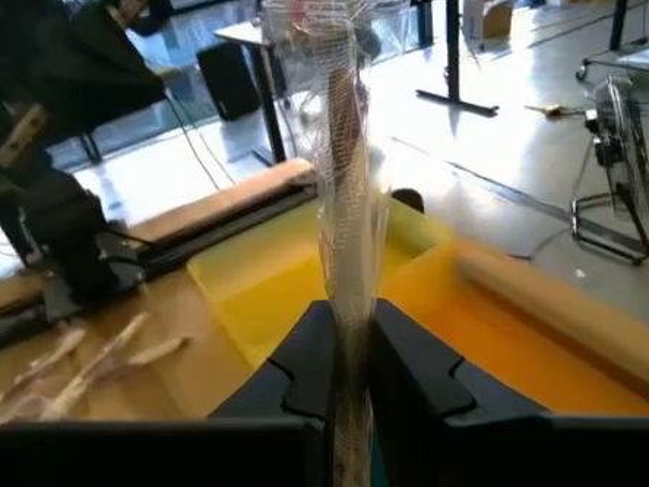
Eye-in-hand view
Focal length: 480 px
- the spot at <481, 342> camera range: 46.4 cm.
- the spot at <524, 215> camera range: 209.2 cm.
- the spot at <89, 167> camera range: 340.5 cm.
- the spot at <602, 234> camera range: 188.5 cm.
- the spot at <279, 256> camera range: 61.0 cm.
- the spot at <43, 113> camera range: 30.3 cm.
